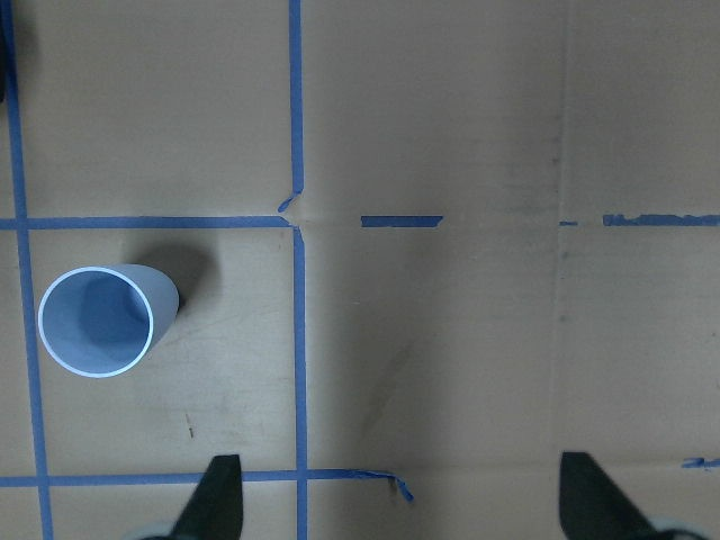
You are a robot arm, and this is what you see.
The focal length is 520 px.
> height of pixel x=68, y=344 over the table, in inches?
approx. 3.3 inches
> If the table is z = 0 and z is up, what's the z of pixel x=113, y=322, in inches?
approx. 0.9 inches
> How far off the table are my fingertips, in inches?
approx. 12.5 inches
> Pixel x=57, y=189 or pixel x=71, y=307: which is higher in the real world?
pixel x=71, y=307
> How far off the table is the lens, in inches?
approx. 18.5 inches
